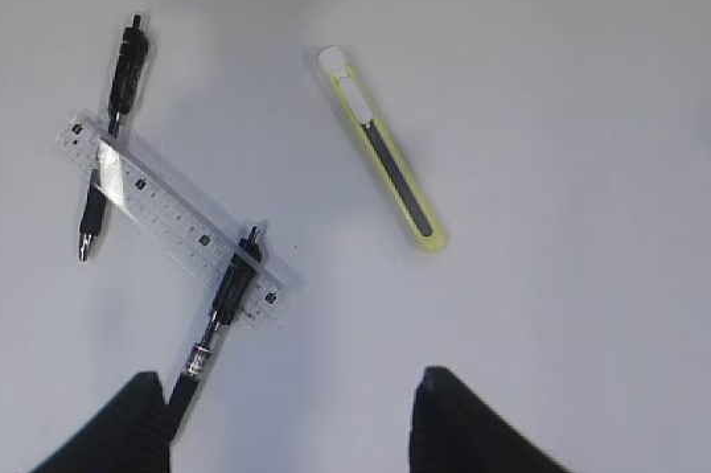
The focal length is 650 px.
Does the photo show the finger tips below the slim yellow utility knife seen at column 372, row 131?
Yes
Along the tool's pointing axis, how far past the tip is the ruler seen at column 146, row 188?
~25.5 cm
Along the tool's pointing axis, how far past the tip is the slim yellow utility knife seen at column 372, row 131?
~25.4 cm
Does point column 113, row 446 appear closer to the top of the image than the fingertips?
No
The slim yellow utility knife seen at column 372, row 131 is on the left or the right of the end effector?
Right
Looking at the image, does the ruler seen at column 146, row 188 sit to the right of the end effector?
No
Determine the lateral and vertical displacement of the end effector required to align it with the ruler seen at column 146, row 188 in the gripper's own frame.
7.4 cm to the left, 4.7 cm down
